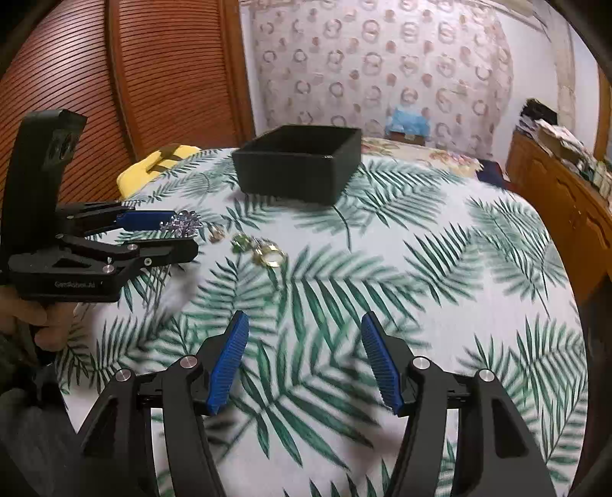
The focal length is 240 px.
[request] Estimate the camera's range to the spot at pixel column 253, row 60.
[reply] I'd estimate 1648 mm.
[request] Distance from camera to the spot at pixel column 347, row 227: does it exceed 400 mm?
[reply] no
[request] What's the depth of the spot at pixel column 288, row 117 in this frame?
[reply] Looks like 2008 mm.
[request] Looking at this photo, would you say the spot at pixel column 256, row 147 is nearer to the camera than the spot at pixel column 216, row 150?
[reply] yes
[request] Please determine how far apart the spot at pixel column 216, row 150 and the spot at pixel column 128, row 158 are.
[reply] Looks like 627 mm.
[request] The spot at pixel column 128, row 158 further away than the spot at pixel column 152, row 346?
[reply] yes
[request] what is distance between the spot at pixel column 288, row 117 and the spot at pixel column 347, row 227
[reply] Best guess: 2249 mm.
